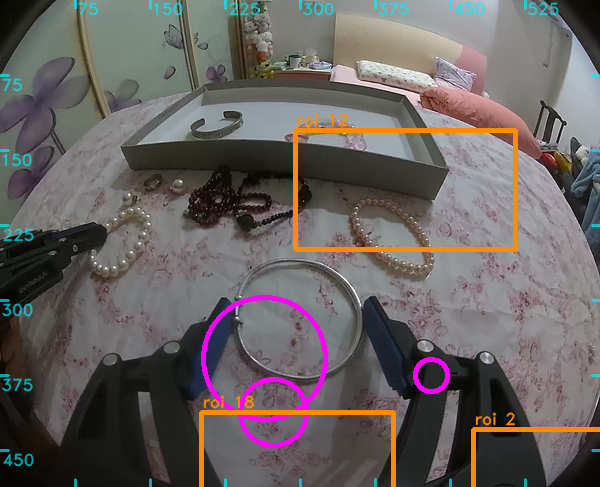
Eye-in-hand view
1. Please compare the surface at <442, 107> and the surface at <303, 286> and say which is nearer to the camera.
The surface at <303, 286>
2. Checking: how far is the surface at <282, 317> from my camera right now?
11.9 cm
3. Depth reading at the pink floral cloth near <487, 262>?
13.5 cm
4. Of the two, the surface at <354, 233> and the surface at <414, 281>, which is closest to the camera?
The surface at <414, 281>
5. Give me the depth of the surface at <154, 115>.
31.6 cm
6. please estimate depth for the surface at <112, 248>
14.4 cm
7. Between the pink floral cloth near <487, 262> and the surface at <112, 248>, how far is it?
30.1 cm
